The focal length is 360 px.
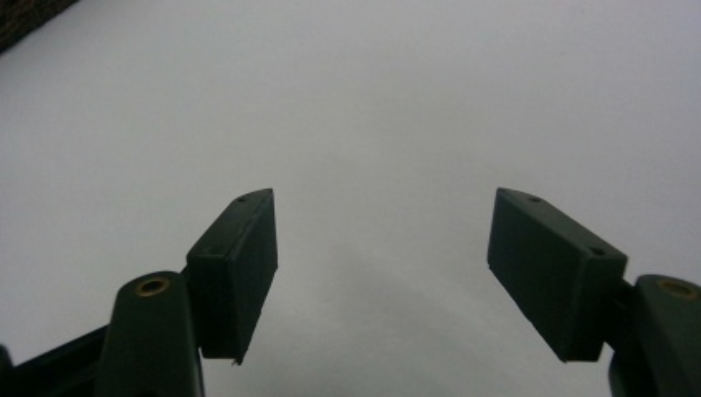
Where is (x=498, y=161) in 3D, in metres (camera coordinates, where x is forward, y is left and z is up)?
(0.193, -0.080, 0.020)

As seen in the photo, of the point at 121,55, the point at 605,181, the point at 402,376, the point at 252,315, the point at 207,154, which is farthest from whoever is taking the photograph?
the point at 121,55

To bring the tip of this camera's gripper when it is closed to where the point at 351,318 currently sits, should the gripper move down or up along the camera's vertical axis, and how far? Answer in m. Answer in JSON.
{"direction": "down", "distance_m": 0.050}

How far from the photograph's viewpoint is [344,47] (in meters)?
0.238

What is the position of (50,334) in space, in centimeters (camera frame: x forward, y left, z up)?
(18.5, 15.5, -7.1)

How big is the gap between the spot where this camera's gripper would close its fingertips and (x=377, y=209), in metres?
0.078

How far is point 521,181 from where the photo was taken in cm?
18.7

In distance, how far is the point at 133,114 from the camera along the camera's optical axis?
23.7 centimetres

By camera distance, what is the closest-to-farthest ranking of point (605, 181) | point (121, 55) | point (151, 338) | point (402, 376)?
point (151, 338)
point (402, 376)
point (605, 181)
point (121, 55)

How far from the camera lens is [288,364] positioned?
16.5 cm

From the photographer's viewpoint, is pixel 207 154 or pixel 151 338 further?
pixel 207 154

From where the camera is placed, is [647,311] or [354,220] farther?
[354,220]

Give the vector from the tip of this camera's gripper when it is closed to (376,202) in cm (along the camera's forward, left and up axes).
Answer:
(7.9, -0.5, 0.4)

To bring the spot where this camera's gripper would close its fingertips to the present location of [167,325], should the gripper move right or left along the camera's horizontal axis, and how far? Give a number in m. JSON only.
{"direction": "left", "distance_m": 0.038}

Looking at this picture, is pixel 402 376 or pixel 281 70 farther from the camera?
pixel 281 70

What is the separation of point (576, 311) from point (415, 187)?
125 mm

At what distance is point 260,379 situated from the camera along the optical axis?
164 millimetres

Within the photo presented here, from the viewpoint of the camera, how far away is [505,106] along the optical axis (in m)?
0.206

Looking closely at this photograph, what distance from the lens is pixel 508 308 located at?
163mm

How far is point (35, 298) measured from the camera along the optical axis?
0.635 ft

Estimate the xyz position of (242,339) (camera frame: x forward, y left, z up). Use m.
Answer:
(0.073, 0.022, -0.029)

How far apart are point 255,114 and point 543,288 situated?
7.54 inches

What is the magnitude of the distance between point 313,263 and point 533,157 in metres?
0.129

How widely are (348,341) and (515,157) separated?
128 millimetres

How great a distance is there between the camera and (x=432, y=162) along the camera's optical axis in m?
0.197

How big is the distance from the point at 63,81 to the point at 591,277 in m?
0.331

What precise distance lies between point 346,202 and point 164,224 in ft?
0.341
